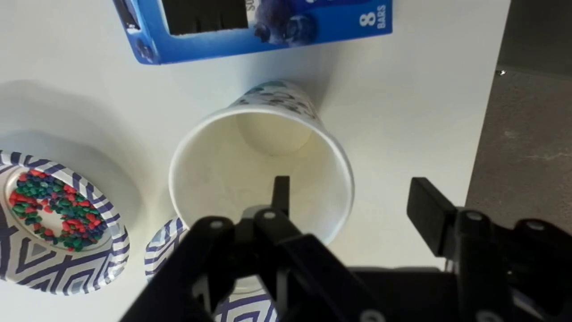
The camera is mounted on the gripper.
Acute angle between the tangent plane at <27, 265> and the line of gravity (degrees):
23
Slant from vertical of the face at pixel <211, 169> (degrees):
4
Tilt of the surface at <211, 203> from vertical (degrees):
5
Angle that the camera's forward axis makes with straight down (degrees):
27
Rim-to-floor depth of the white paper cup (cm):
11.5
